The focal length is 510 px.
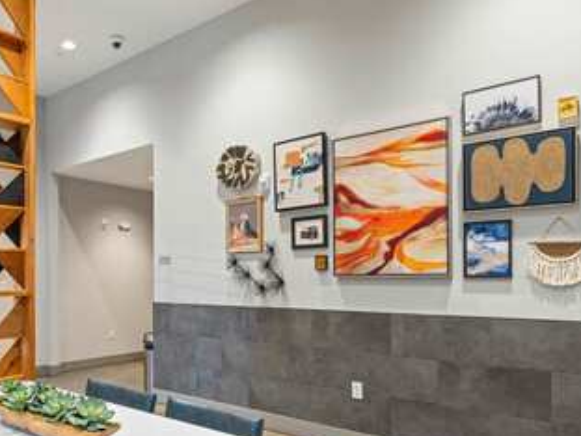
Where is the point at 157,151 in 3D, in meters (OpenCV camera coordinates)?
(-1.40, -0.68, 5.20)

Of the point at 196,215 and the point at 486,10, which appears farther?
the point at 196,215

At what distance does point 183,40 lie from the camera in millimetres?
5128

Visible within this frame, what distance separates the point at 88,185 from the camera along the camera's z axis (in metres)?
6.75

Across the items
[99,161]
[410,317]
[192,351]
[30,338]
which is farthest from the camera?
[99,161]

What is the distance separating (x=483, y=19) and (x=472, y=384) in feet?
7.62

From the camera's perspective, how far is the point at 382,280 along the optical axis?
389cm

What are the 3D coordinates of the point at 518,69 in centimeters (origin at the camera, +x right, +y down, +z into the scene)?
(131, -86, 361)

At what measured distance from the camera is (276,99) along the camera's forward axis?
4518 mm

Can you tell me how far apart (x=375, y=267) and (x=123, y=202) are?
4.65 metres

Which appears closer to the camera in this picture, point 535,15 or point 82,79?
point 535,15

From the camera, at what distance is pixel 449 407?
11.6 feet

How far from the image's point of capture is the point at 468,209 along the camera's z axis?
3611mm

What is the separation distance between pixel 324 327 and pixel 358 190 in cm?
106

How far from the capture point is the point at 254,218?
446 cm

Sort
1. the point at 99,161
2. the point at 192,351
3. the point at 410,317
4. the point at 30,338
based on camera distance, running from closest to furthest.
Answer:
the point at 30,338
the point at 410,317
the point at 192,351
the point at 99,161

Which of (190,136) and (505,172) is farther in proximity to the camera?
(190,136)

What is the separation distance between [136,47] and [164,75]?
18.3 inches

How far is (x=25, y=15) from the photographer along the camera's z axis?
3.48 m

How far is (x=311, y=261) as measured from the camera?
164 inches

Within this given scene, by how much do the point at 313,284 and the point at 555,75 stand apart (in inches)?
77.5

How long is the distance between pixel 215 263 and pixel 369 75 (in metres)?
1.99

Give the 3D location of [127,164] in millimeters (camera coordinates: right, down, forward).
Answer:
(-1990, -646, 5979)
